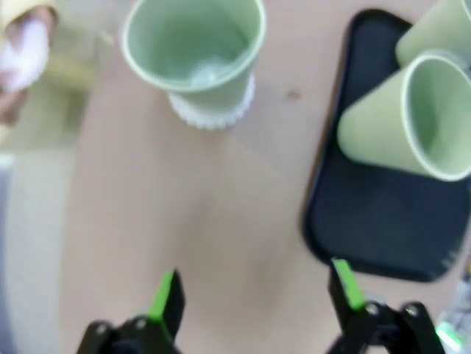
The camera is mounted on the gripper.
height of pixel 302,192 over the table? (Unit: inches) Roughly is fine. Roughly 0 inches.
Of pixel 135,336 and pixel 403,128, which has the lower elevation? Pixel 403,128.
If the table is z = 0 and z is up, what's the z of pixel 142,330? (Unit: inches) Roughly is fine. Roughly 9 inches.
